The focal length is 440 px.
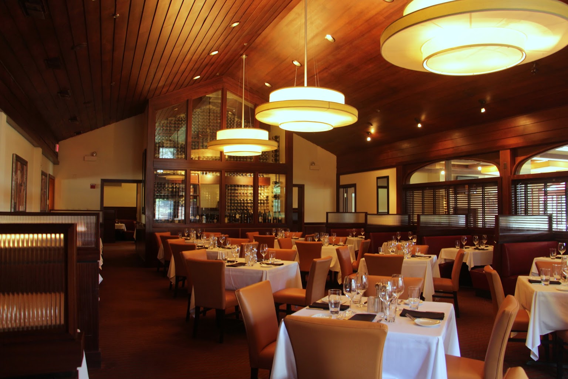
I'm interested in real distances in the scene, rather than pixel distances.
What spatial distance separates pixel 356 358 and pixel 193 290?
3.30 meters

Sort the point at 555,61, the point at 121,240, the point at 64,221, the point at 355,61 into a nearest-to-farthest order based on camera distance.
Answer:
the point at 64,221, the point at 555,61, the point at 355,61, the point at 121,240

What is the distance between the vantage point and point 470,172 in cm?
1041

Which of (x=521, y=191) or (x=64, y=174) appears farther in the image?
(x=64, y=174)

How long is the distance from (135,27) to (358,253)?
6.01 m

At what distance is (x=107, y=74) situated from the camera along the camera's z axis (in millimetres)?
7891

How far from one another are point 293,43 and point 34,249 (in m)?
8.38

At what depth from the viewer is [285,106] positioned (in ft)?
16.5

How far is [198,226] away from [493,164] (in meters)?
7.20

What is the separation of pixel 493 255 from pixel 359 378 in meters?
5.29

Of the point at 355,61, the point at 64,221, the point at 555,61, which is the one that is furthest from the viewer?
the point at 355,61

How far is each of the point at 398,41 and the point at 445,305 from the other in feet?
6.44

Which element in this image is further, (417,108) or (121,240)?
(121,240)

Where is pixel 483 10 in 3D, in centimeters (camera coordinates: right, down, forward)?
(124, -111, 277)

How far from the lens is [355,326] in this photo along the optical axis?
82.0 inches

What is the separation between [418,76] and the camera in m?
8.77

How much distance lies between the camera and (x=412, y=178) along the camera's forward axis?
12211mm

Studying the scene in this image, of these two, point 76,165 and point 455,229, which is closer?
point 455,229

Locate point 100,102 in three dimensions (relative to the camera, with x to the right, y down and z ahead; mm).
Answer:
(-4067, -1933, 9867)

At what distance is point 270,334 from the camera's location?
3.21 meters

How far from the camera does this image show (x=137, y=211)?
48.0 ft

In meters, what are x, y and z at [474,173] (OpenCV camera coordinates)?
(4.43, -0.36, 10.32)

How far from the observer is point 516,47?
3.23 meters
